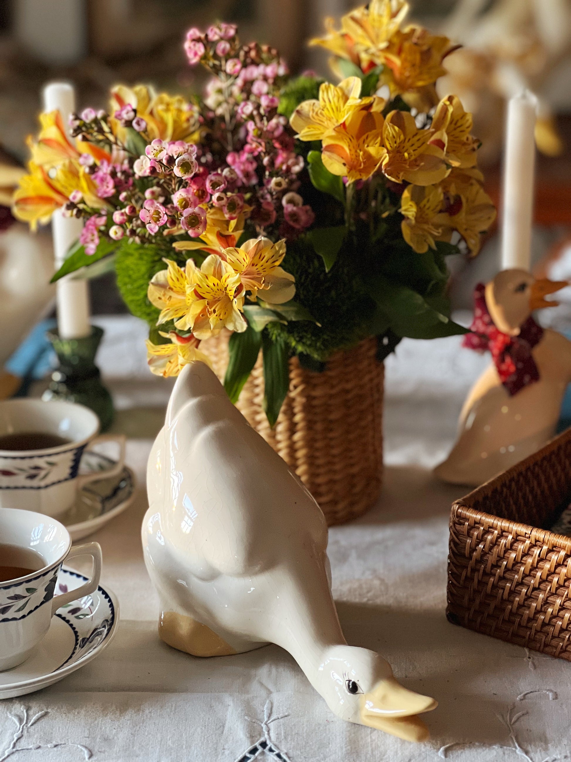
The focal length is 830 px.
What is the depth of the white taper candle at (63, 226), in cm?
86.4
